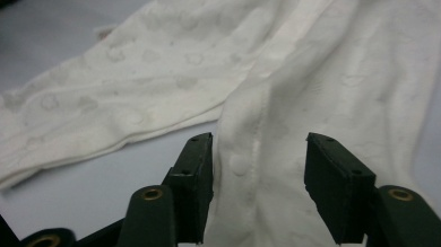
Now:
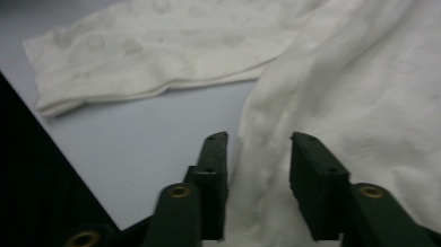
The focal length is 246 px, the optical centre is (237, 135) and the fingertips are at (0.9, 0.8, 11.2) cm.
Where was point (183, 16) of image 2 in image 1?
[137, 62]
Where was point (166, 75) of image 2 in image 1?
[123, 128]
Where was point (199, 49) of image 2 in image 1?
[154, 97]
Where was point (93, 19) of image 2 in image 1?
[44, 77]
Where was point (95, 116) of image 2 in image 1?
[54, 180]
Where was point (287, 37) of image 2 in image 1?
[241, 73]
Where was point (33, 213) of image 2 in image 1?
out of view
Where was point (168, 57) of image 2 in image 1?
[125, 109]
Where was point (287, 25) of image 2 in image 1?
[240, 60]
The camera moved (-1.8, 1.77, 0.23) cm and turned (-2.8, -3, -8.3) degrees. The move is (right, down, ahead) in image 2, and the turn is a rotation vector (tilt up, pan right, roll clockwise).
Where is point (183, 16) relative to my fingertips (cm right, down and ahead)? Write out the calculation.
In image 1: (137, 62)
Lens distortion: small
Corrected for the turn = (137, 62) rotated by (2.8, 3, 8.3) degrees = (162, 37)
Shift in x = 162 − 183 = -21 px
Pixels from centre = 162 − 237 = -75 px
Depth = (focal length × move right − pixels from centre × move ahead) ÷ shift = (246 × (-1.8) − (-75) × 0.23) ÷ (-21) = (-442.8 − (-17.25)) ÷ (-21) = -425.55 ÷ (-21) = 20.3 cm
Right of the camera ≈ -4.5 cm
Down from the camera ≈ -10.0 cm
Offset = (right, down, depth) − fingertips = (-4.5, -10.0, 20.3) − (0.9, 0.8, 11.2) = (-5.4, -10.8, 9.1) cm
Between the fingers? no
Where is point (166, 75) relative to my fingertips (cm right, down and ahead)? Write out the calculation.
In image 1: (123, 128)
Lens distortion: small
Corrected for the turn = (123, 128) rotated by (2.8, 3, 8.3) degrees = (141, 101)
Shift in y = 101 − 75 = 26 px
Pixels from centre = 101 − 135 = -34 px
Depth = (focal length × move down − pixels from centre × move ahead) ÷ shift = (246 × 1.77 − (-34) × 0.23) ÷ 26 = (435.42 − (-7.82)) ÷ 26 = 443.24 ÷ 26 = 17.0 cm
Right of the camera = (x − centre x) × depth ÷ focal length = (166 − 237) × 17.0 ÷ 246 = -4.9 cm
Down from the camera = (y − centre y) × depth ÷ focal length = (75 − 135) × 17.0 ÷ 246 = -4.1 cm
Offset = (right, down, depth) − fingertips = (-4.9, -4.1, 17.0) − (0.9, 0.8, 11.2) = (-5.8, -4.9, 5.8) cm
Between the fingers? no
